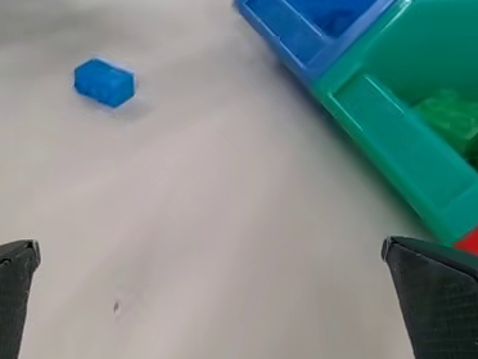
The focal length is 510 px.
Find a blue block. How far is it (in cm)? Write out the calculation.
Pixel: (104, 82)
Endpoints: (75, 71), (133, 95)
Size in the image = √((133 - 75)² + (95 - 71)²) = 63 px
Physical size ≈ 3.6 cm
Distance = focal length × physical size / size in the image = 510 × 3.6 / 63 = 29.1 cm
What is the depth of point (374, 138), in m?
0.246
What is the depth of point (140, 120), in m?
0.305
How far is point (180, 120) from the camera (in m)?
0.305
